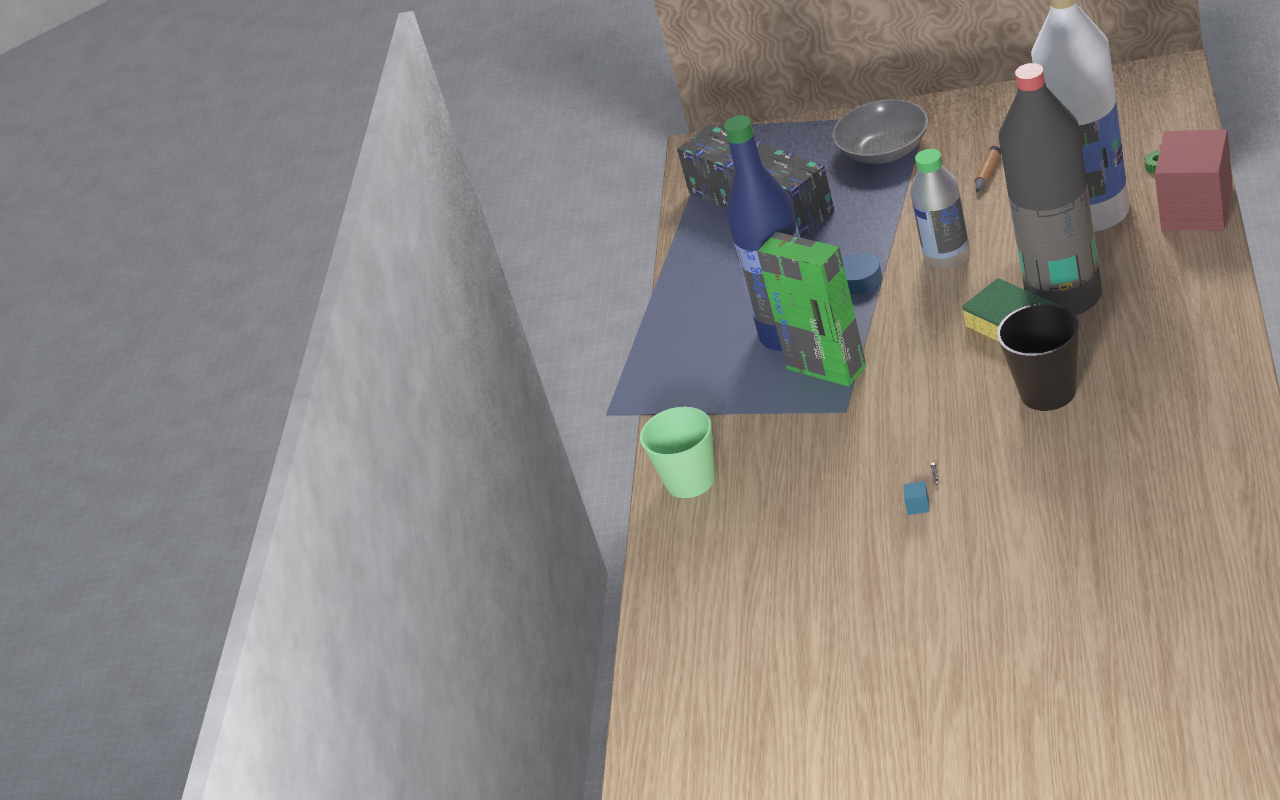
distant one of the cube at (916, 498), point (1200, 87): point (1200, 87)
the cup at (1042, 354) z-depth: 2.49 meters
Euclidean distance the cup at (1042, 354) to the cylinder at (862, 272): 0.36 meters
